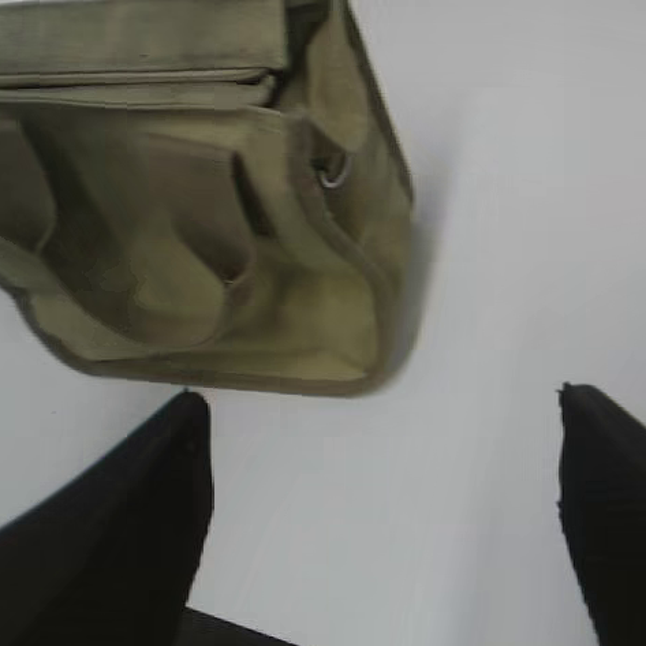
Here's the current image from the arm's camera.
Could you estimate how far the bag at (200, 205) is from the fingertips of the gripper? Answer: 23 cm
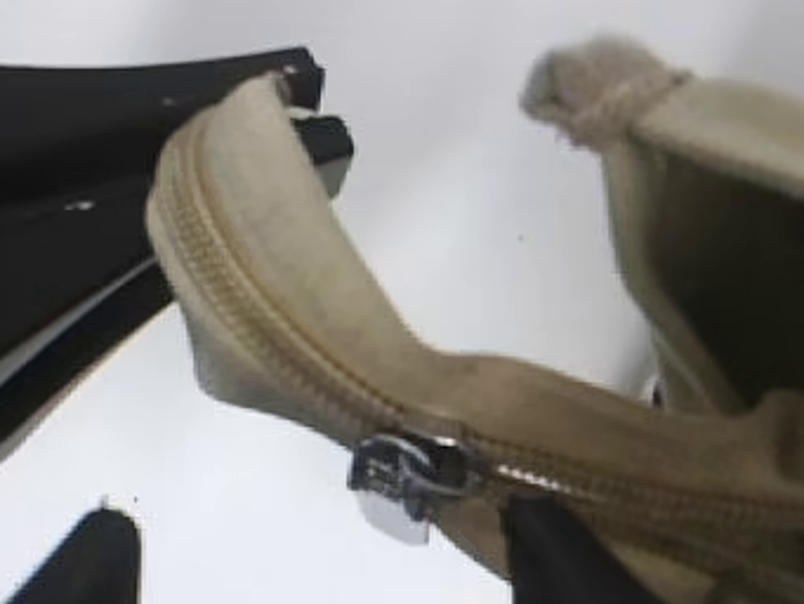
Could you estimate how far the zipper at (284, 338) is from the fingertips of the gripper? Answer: 3 cm
